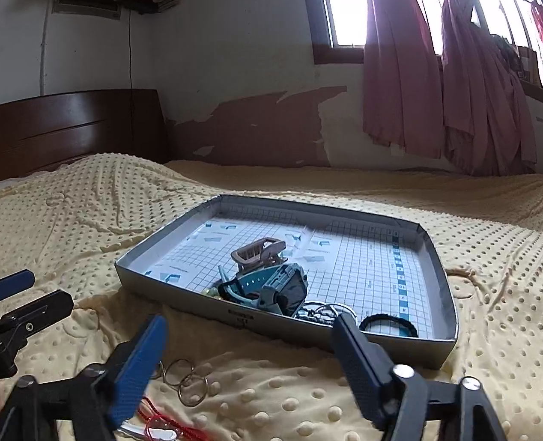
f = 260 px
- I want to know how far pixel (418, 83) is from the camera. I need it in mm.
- 850 millimeters
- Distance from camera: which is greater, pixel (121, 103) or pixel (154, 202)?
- Pixel (121, 103)
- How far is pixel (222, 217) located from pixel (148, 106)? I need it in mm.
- 1106 millimeters
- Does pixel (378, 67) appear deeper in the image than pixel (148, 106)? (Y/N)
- N
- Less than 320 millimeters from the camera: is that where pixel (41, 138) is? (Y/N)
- N
